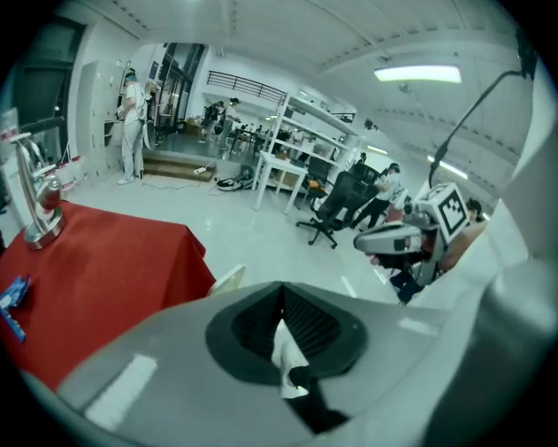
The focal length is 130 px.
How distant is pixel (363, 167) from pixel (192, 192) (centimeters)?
223.6 centimeters
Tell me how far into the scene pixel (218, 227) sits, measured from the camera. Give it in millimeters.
1440 millimeters
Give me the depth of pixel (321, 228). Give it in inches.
74.0 inches
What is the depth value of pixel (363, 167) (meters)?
1.088 meters
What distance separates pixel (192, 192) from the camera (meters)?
1.770 meters
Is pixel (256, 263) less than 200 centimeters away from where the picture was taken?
yes
